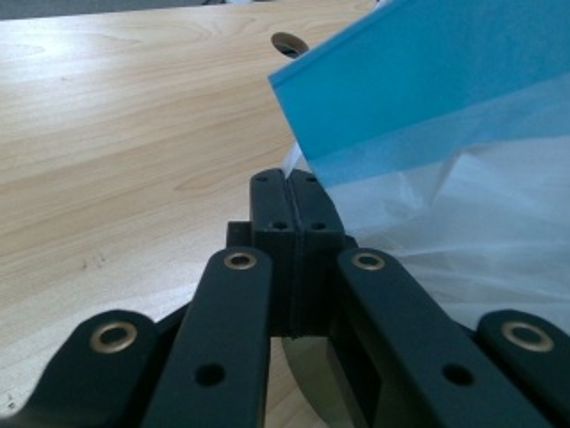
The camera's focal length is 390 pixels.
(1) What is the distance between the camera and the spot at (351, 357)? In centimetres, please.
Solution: I'd say 8.0 centimetres.
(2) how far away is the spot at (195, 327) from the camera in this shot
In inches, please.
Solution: Looks like 2.4 inches.
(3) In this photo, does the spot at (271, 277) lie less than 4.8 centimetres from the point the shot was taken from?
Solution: no
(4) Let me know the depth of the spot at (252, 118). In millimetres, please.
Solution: Somewhere near 358 millimetres.
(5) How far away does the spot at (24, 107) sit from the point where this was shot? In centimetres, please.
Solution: I'd estimate 27.1 centimetres.
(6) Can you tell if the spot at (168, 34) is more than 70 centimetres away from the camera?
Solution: no
